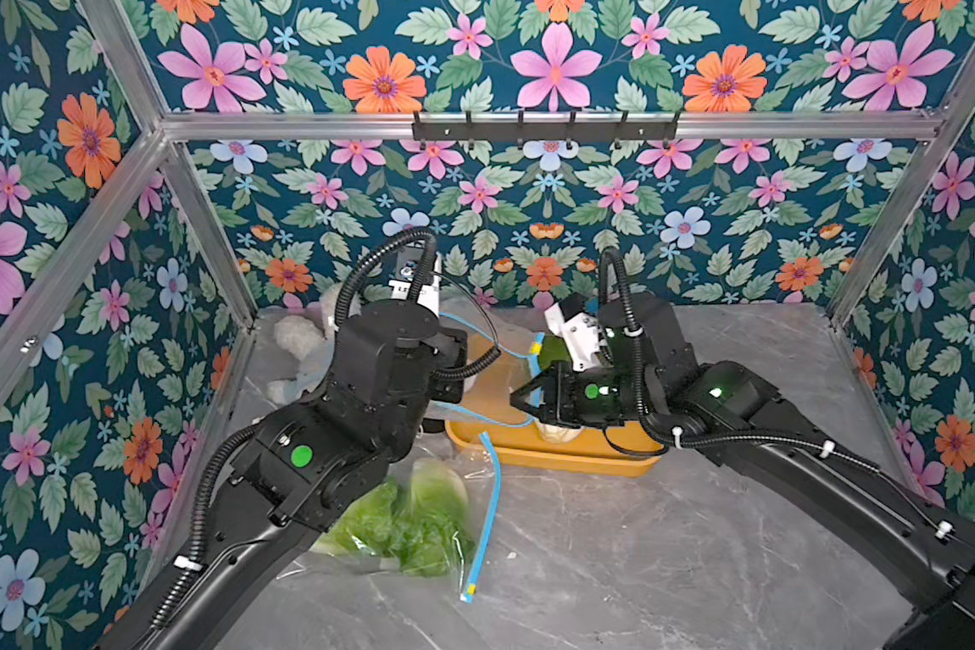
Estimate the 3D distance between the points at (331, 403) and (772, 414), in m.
0.360
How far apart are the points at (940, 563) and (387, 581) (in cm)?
68.4
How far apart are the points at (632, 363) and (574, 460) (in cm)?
40.3
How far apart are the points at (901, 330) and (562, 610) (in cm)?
76.7
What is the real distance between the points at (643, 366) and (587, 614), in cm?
46.3
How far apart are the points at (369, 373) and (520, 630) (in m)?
0.567
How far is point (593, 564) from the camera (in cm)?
90.8
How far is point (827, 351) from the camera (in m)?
1.176
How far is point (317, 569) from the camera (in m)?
0.870
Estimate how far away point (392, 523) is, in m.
0.863
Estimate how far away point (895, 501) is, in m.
0.462
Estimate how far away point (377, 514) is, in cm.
85.6
